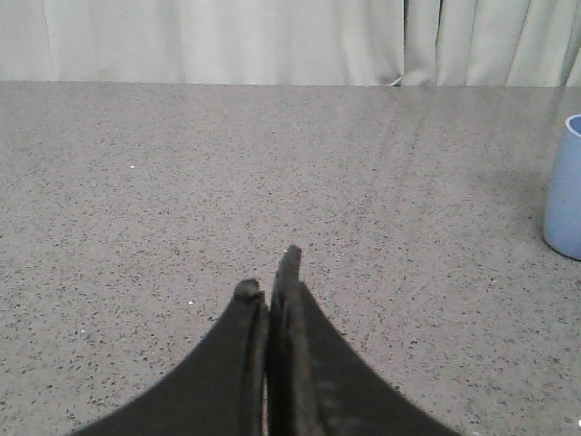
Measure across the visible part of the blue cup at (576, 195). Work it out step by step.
Actual span: about 11.7 cm
Endpoints: (576, 115), (576, 259)
Apparent span = 259 - 115 = 144 px
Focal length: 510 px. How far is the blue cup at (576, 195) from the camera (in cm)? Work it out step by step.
Depth = focal length * actual span / apparent span = 510 * 11.7 / 144 = 41.4 cm
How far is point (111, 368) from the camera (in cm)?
31.1
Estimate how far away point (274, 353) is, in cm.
10.5
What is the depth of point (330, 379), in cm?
7.8
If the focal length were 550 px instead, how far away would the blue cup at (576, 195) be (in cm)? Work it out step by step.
Depth = focal length * actual span / apparent span = 550 * 11.7 / 144 = 44.7 cm
